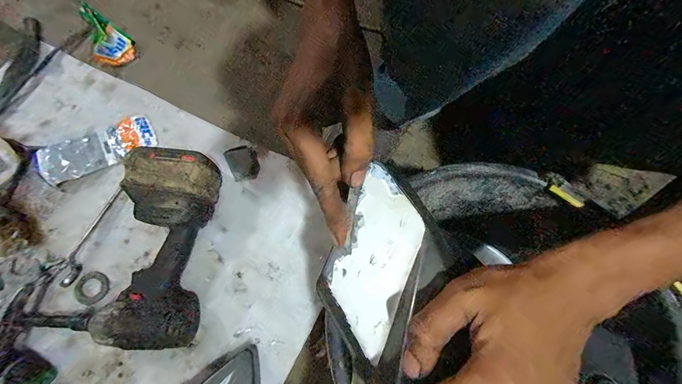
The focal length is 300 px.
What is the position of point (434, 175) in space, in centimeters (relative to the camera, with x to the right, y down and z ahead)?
(9.1, -1.6, 28.8)

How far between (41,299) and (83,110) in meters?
0.32

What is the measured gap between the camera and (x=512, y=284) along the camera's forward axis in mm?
196

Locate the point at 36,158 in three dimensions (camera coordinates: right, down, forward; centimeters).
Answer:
(-50.2, -5.5, 49.0)

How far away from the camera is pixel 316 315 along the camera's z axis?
1.397 ft

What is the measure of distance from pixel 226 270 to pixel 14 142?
43.8cm

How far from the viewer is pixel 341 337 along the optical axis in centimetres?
23.6

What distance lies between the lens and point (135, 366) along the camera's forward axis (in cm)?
41.1

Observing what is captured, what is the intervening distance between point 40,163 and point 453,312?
647 millimetres

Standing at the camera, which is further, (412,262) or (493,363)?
(412,262)

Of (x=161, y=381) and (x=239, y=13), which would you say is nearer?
(x=161, y=381)

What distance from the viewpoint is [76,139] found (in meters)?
0.51

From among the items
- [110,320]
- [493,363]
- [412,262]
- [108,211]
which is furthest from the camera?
[108,211]

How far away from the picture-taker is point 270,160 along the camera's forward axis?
49.7 centimetres

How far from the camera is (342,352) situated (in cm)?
23.6

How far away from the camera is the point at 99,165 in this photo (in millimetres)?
495

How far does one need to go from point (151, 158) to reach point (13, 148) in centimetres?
28.9

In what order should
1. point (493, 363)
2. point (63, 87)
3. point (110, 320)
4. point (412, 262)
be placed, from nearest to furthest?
point (493, 363) → point (412, 262) → point (110, 320) → point (63, 87)

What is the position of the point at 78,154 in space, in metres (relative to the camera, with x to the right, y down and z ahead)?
(-0.438, -0.062, 0.495)

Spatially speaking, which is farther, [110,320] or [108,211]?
[108,211]

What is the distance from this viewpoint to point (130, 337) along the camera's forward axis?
38.3 cm

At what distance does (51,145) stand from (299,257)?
1.518 feet
